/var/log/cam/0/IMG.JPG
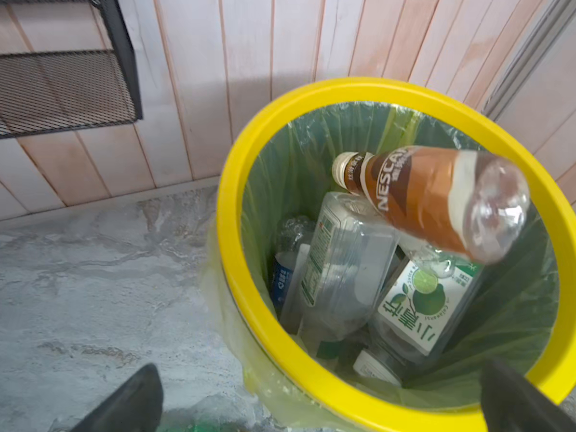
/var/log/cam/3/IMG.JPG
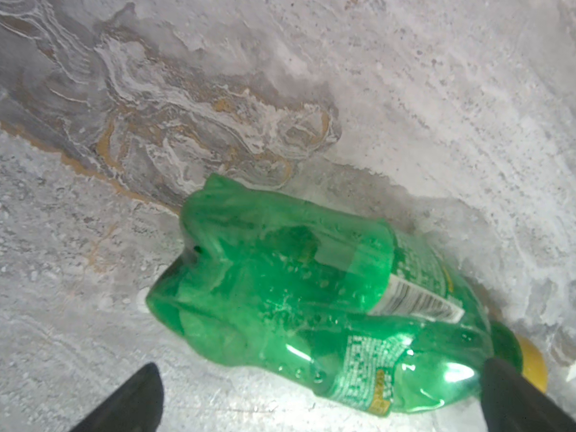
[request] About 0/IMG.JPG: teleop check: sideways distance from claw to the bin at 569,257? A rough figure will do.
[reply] right 19 cm
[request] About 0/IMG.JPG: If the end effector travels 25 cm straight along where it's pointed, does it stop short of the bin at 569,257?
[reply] no
